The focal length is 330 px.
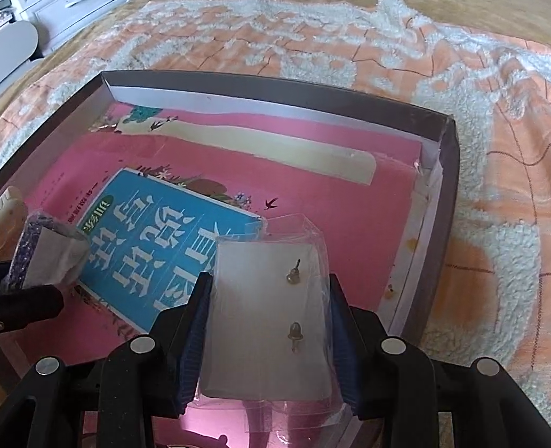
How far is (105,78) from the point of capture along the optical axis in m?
0.264

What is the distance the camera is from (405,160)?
0.179m

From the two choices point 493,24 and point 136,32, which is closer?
point 493,24

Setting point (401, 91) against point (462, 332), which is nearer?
point (462, 332)

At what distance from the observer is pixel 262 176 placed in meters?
0.193

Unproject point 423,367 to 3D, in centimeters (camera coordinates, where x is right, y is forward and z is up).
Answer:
(3.6, 6.8, -3.5)

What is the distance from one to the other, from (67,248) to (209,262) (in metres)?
0.077

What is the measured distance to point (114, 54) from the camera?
1.242ft

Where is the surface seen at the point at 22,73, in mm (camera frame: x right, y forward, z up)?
(-1003, 900, 575)

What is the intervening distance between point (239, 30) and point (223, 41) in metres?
0.030

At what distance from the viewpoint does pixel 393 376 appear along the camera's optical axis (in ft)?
0.227

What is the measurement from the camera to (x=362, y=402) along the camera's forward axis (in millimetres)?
65

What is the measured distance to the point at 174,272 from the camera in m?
0.164

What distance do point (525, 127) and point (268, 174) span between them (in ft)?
0.602

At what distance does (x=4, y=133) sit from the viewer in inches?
12.65

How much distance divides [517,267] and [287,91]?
6.63 inches

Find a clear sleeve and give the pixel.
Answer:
[265,321]

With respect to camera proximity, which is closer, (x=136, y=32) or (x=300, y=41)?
(x=300, y=41)
